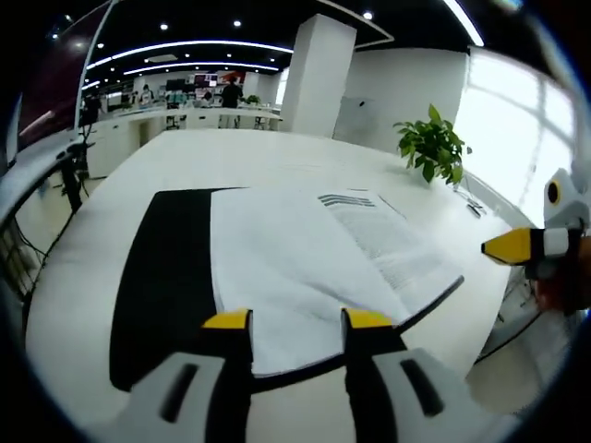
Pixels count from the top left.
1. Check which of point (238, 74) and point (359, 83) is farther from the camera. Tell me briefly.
That would be point (238, 74).
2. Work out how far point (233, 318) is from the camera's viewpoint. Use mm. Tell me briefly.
Approximately 92 mm.
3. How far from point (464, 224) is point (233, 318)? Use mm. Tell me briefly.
Around 713 mm, point to point.
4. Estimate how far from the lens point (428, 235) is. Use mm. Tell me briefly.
About 347 mm.
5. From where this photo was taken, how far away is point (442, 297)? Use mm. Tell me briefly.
I'd say 206 mm.
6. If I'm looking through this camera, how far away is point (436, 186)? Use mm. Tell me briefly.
About 841 mm from the camera.
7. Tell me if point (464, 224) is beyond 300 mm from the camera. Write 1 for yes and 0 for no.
1
